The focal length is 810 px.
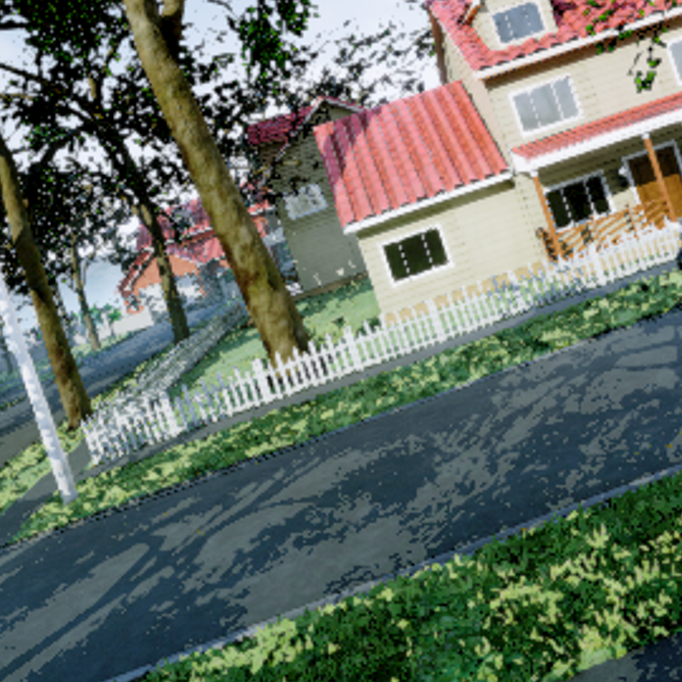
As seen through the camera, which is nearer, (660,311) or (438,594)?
(438,594)

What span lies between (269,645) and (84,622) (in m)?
3.78

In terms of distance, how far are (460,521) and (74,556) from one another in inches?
293

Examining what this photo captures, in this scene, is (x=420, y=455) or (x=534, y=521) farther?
(x=420, y=455)

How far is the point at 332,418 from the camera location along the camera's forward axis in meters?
17.3

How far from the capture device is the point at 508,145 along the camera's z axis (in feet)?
74.2

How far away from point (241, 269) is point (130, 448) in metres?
4.97

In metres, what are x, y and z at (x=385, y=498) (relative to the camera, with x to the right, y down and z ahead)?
(0.69, 2.09, 11.96)

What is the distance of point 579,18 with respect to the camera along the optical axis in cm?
2202

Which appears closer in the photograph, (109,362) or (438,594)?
(438,594)

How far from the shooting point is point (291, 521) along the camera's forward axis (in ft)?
41.0

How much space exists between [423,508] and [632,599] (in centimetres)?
417

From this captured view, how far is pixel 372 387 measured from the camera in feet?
59.4

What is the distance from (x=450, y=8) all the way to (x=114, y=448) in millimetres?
16404

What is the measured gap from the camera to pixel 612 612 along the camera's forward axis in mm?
7096

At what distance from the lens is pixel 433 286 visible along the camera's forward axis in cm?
2431

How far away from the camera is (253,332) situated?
35.8 m

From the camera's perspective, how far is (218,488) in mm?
15574

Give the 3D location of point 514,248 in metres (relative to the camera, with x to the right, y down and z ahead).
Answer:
(5.30, -2.88, 24.03)

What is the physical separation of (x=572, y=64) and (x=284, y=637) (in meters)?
18.5

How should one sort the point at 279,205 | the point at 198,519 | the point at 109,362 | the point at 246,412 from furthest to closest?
1. the point at 109,362
2. the point at 279,205
3. the point at 246,412
4. the point at 198,519

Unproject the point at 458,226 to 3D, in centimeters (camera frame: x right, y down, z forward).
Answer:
(359, -356, 2395)

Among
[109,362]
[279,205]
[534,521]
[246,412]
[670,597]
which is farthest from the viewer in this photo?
[109,362]
